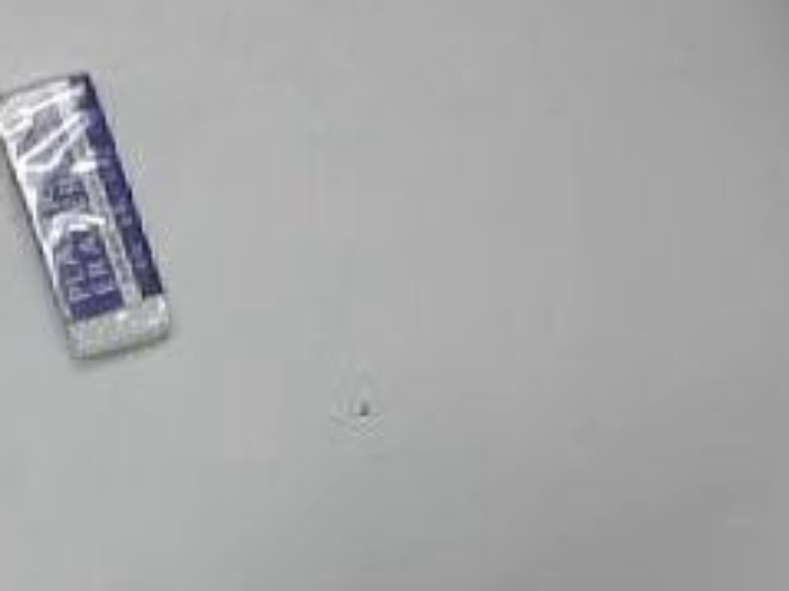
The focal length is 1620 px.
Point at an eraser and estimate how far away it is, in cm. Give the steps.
Position in the image: (84, 216)
Endpoints: (37, 85), (129, 347)
Apparent span = sqrt((129 - 37)^2 + (347 - 85)^2) = 278 px
Actual span: about 5.0 cm
Depth = focal length * actual span / apparent span = 1620 * 5.0 / 278 = 29.1 cm
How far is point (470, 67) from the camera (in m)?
0.315
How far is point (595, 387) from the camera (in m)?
0.317
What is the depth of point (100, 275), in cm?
29.0
